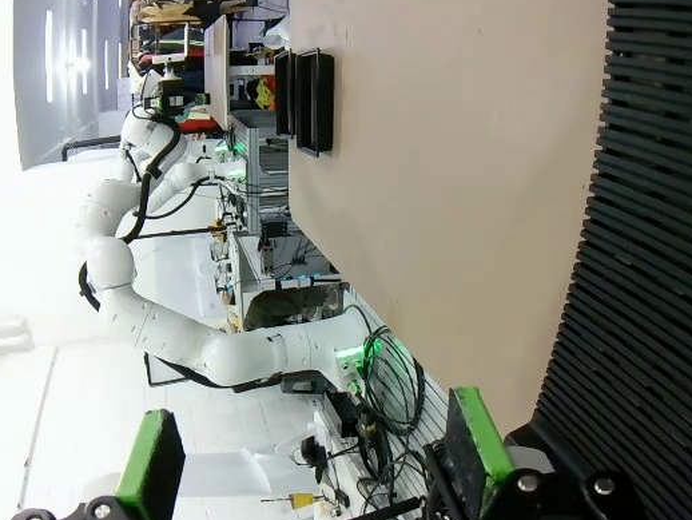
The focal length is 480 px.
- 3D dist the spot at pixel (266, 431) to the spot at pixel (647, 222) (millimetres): 3401
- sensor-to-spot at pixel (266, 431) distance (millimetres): 3319
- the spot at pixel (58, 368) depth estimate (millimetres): 3484
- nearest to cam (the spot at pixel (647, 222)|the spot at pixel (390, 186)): spot at pixel (647, 222)
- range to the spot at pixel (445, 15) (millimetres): 452
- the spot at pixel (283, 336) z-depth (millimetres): 1082
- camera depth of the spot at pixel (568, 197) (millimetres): 336
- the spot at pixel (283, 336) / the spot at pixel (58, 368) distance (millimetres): 3379
